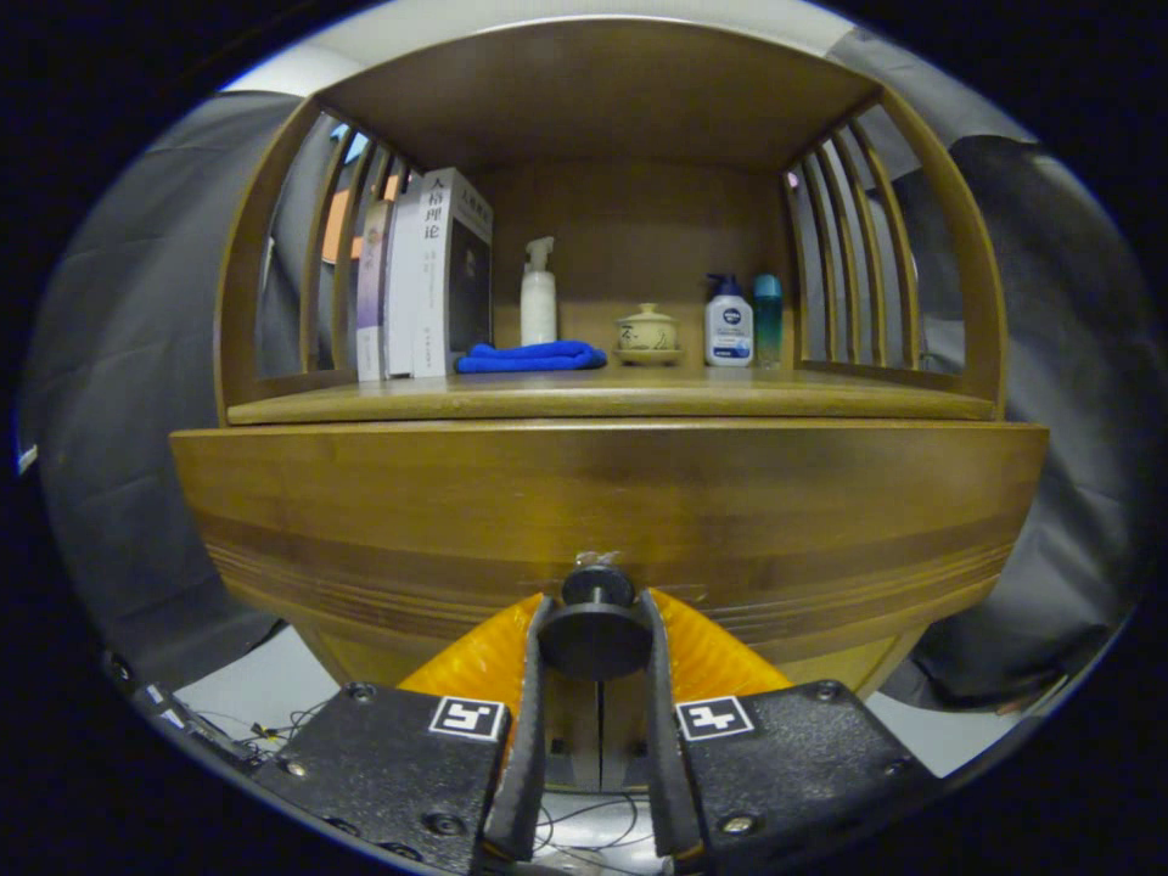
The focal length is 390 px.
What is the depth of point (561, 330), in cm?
49.2
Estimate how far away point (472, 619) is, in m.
0.148
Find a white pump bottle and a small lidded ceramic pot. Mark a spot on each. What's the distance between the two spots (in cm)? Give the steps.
White pump bottle: pixel (726, 323), depth ≈ 44.6 cm
Small lidded ceramic pot: pixel (647, 332), depth ≈ 42.1 cm
Difference across the image ≈ 10.6 cm
Depth difference = 44.6 − 42.1 = 2.5 cm
Distance = √(difference across the image² + depth difference²) = √(10.6² + 2.5²) = 10.9 cm
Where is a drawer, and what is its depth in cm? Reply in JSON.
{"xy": [605, 511], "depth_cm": 13.4}
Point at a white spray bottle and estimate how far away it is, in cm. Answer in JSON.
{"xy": [539, 296], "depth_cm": 44.1}
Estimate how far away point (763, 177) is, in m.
0.419
